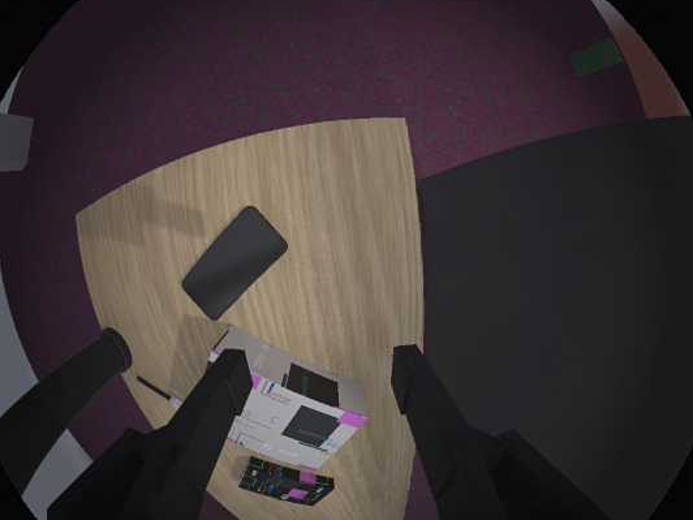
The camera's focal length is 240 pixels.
Q: Which way is the phone from the fingertips, left or right, and how far (cm)? A rough figure will do.
A: Left: 11 centimetres.
Q: Which way is the screwdriver from the fingertips, left or right, and how far (cm)? A rough figure will do.
A: Left: 28 centimetres.
Q: Which way is the box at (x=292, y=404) from the fingertips, left or right, and how far (cm)? A rough figure will do.
A: Left: 4 centimetres.
Q: Which way is pixel (x=390, y=296) from the fingertips, left or right, and how far (cm)? A rough figure will do.
A: Right: 8 centimetres.
Q: Which way is pixel (x=119, y=196) from the fingertips, left or right, and how far (cm)? A rough figure will do.
A: Left: 32 centimetres.
Q: Which way is pixel (x=375, y=433) from the fingertips, left or right, and how far (cm)? A rough figure will do.
A: Right: 8 centimetres.
